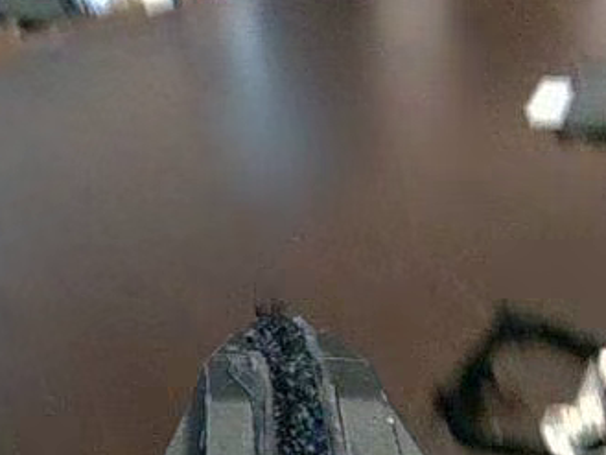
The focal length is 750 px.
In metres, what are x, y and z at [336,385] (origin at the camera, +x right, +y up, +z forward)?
(0.004, -0.019, 0.089)

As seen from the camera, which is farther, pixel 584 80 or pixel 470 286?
pixel 584 80

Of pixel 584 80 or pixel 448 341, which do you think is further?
pixel 584 80

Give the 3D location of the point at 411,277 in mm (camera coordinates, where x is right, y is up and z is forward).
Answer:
(43, -20, 310)

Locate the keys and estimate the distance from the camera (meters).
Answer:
(588, 422), 0.229 meters

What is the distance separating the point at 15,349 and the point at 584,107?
323mm

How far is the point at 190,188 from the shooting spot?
1.396 feet

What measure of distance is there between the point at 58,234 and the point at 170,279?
99 millimetres

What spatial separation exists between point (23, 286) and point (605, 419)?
0.259m

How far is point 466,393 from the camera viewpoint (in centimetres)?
24.7

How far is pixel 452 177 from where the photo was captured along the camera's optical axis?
0.384 m

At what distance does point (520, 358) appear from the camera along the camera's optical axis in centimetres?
25.7

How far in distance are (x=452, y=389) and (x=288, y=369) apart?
0.169 meters

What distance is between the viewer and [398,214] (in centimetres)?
36.1

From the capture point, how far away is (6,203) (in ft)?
1.475

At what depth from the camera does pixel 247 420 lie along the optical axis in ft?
0.267

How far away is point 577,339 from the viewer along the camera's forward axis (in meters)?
0.261
